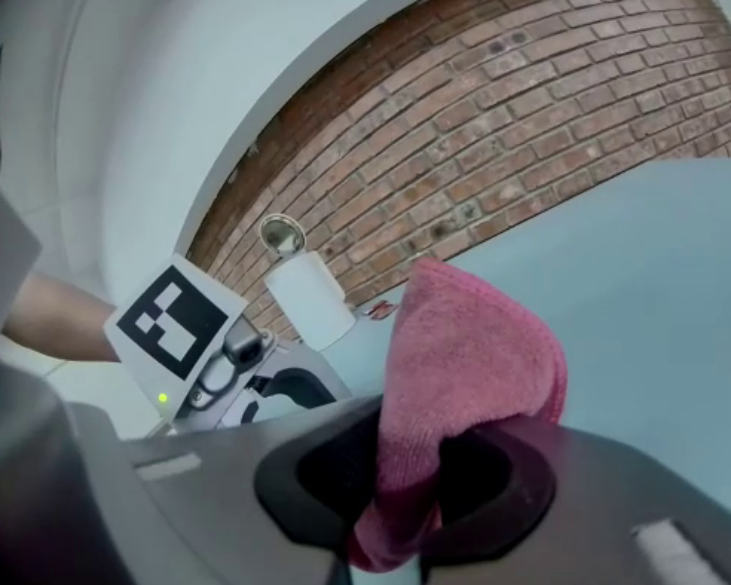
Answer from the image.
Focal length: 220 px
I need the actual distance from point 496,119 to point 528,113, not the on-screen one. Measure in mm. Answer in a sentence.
The distance is about 79 mm.
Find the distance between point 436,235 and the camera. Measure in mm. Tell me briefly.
Maybe 561 mm.
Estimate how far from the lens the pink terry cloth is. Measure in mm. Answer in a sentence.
I'd estimate 85 mm.
